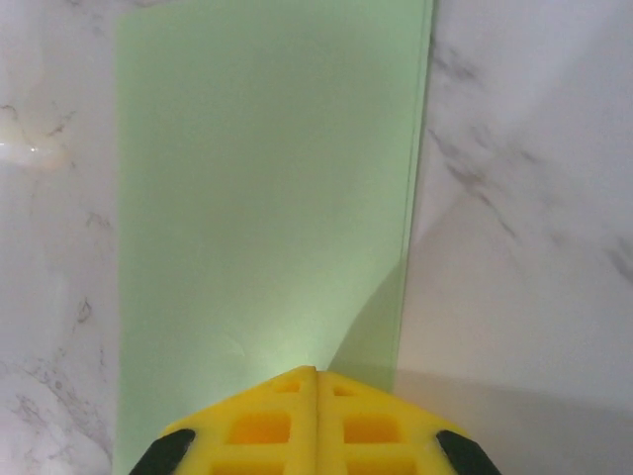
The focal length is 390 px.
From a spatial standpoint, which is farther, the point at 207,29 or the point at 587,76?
the point at 207,29

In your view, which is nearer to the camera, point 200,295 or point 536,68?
point 536,68

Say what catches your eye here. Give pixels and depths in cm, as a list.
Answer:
- paper [262, 198]: 9.8 cm

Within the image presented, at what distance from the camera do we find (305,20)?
87mm

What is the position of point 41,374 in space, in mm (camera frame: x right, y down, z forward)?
(-125, 61, 176)

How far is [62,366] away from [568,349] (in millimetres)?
183

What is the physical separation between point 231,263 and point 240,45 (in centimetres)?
5.6

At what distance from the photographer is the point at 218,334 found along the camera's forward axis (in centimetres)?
11.1

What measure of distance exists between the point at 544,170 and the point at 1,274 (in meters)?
0.230

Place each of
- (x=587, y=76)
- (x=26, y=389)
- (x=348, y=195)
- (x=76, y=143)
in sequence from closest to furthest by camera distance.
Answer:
(x=587, y=76) → (x=348, y=195) → (x=76, y=143) → (x=26, y=389)

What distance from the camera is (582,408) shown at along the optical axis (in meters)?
0.066

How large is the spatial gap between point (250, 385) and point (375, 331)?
0.139 ft

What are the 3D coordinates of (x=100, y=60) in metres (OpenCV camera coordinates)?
(-0.073, -0.061, 0.130)

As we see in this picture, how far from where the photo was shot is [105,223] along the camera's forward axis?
13.7 centimetres

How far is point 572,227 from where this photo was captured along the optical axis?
64mm

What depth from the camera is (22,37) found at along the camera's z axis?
0.156m

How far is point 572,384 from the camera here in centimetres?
6.6

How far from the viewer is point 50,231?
0.520 ft
